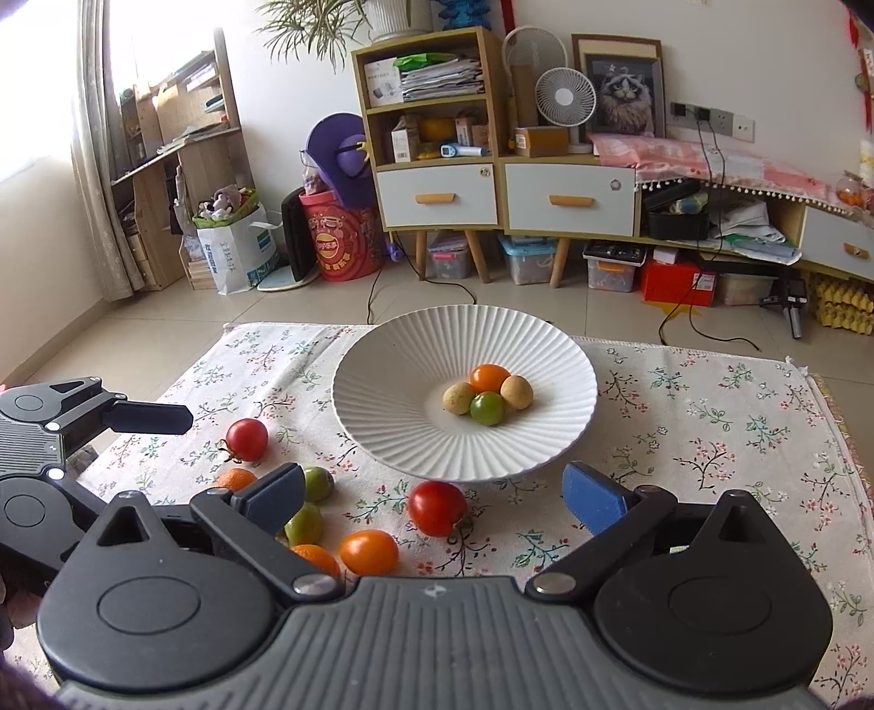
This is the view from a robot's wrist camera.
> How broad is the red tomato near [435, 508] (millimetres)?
37 mm.
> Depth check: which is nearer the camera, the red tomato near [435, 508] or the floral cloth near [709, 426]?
The red tomato.
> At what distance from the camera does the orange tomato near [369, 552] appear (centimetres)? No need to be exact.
22 cm.
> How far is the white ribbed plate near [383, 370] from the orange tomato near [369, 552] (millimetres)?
168 mm.
